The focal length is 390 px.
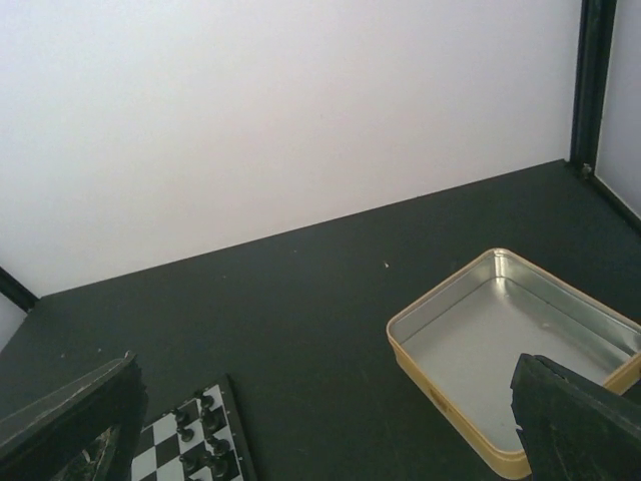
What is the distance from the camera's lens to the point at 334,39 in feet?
1.843

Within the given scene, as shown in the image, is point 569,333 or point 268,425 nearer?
point 569,333

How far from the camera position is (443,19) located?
0.543 m

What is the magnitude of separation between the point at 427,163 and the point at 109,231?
64.1cm

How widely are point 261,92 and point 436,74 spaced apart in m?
0.269

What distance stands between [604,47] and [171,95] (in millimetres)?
635

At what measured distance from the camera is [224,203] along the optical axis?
2.464ft

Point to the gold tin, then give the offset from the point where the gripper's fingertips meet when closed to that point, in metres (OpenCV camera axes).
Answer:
[501,346], offset (0.206, 0.085, 0.345)

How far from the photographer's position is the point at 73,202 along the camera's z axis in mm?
756

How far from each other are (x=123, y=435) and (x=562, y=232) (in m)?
0.589

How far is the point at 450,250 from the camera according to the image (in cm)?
57.8

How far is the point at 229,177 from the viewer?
714mm

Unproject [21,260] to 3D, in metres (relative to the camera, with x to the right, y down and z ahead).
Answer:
(-0.656, 0.041, 0.861)

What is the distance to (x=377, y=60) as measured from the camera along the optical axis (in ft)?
1.901

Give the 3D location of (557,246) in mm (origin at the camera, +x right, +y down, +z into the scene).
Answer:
(322, 6, 520)

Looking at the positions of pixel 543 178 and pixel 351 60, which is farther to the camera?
pixel 543 178

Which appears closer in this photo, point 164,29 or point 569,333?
point 569,333

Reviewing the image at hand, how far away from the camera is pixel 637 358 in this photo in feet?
1.137
